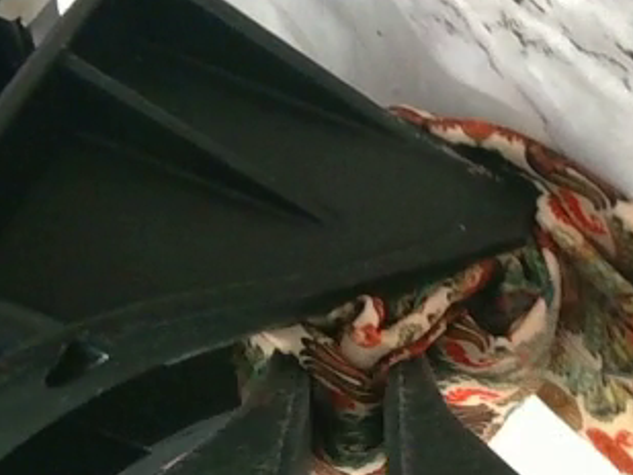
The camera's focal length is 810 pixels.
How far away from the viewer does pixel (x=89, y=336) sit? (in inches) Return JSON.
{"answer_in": 4.1}
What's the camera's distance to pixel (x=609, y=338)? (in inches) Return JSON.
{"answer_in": 5.5}
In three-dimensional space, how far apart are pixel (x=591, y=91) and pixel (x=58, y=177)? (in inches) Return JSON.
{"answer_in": 3.2}
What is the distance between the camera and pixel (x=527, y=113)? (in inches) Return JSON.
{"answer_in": 5.3}
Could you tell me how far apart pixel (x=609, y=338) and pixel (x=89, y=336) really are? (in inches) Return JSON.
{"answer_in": 3.5}
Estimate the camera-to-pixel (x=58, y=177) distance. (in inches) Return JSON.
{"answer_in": 4.9}
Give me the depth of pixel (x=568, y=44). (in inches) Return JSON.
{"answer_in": 4.7}
